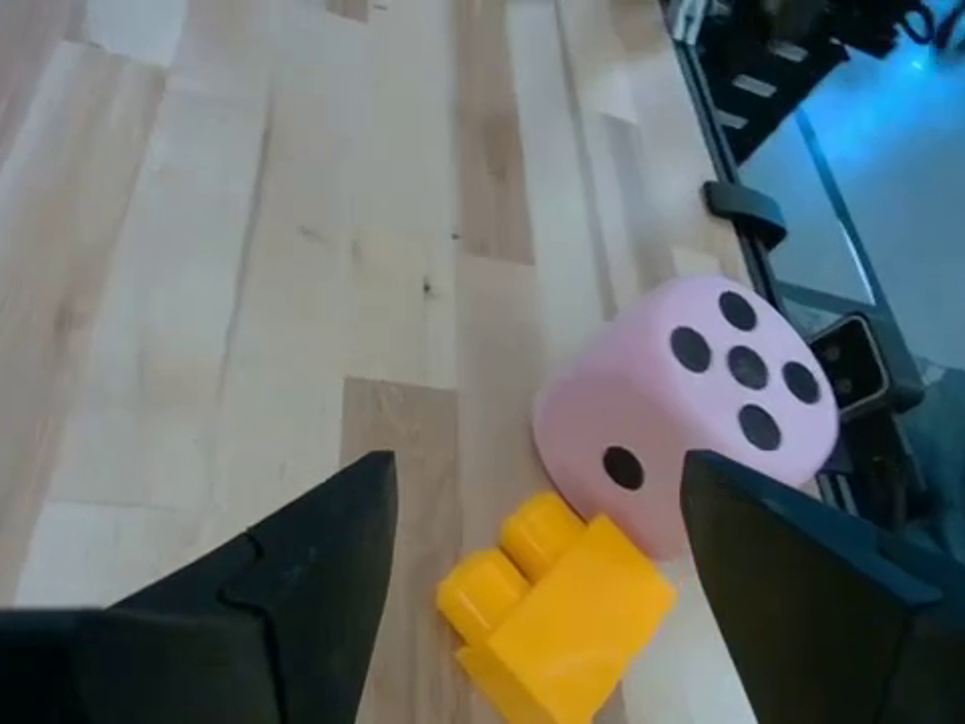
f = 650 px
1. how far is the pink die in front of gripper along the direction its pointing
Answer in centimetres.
Around 9.7cm to go.
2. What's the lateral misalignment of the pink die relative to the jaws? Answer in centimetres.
About 5.5cm to the right, I think.
